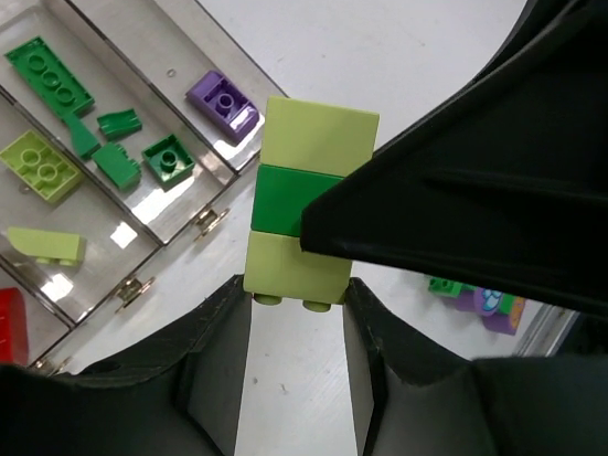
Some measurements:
**For which would a laser rangefinder at the camera measure a longer light flight time: the lime brick located at [310, 136] or the purple brick located at [214, 94]?**
the purple brick

**If the two were slid sideways, each keeping its distance from the camera, until they overlapped in the picture, which of the lime brick located at [310, 136] or the purple brick located at [214, 94] would be partly hidden?**
the purple brick

**If the lime brick located at [310, 136] were tagged 'small' and the purple brick located at [214, 94] tagged 'large', would the tags be wrong?**
no

**Which one would be too big for the other's tight-fitting case, the purple brick located at [214, 94] or the lime brick located at [310, 136]?**
the purple brick

**Imagine showing someone this image flipped left-to-right; which object would they see farther right, the lime brick located at [310, 136] or the purple brick located at [214, 94]?**
the purple brick

